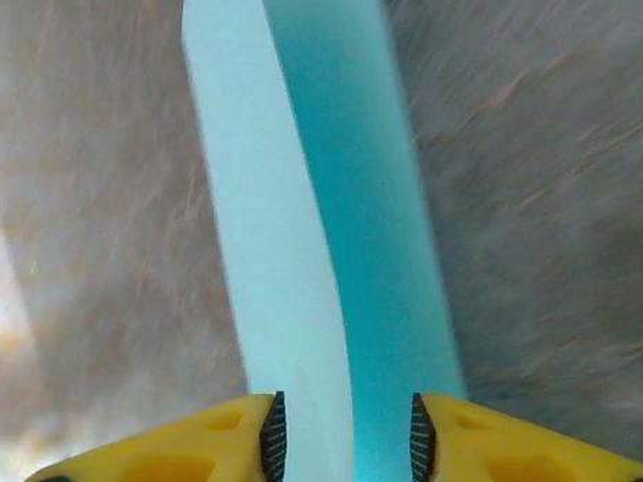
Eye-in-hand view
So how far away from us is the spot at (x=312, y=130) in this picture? 14.8 cm.
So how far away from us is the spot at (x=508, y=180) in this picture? 10.5 cm.
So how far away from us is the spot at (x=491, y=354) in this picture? 12.0 cm.
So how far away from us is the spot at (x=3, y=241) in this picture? 66.1 cm.
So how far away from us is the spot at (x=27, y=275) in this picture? 59.0 cm.
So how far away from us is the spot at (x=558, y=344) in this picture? 10.6 cm.
